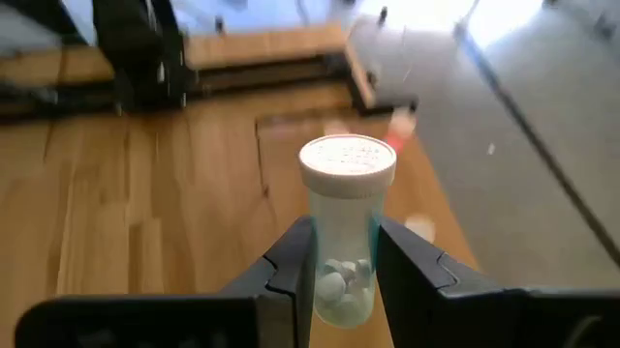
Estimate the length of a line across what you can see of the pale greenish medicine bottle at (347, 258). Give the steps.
Actual size: about 6.4 cm
Edges: (347, 134), (347, 327)
Apparent size = 327 - 134 = 193 px
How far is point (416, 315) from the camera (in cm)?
7.0
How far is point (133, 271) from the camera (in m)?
0.432
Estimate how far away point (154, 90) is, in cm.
53.9
